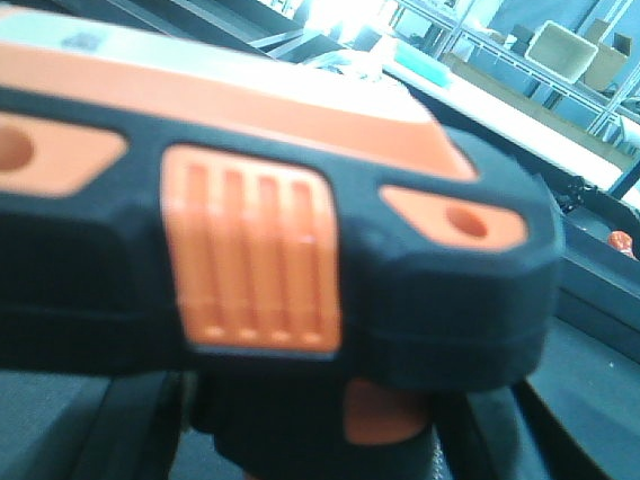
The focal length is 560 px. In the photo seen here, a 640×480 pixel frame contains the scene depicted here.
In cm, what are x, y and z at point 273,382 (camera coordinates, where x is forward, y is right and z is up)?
(8.3, -0.7, -2.1)

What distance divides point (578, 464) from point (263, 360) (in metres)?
0.047

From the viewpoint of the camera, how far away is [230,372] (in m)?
0.063

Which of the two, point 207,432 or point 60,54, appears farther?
point 207,432

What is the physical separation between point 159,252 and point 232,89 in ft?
0.082

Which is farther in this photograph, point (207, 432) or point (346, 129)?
point (207, 432)

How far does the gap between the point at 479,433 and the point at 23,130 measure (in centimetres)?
7.2

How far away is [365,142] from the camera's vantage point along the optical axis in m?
0.067

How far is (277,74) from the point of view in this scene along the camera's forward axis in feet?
0.260

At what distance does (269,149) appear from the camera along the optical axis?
62 mm

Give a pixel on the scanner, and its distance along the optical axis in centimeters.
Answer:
[251, 257], 5.7 centimeters

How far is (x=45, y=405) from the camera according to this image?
0.328 meters

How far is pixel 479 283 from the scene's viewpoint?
0.188ft

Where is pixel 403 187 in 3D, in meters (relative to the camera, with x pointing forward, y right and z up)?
(0.064, 0.010, 0.006)

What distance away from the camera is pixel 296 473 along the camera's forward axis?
0.089m

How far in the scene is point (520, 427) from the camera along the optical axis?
8.5 cm
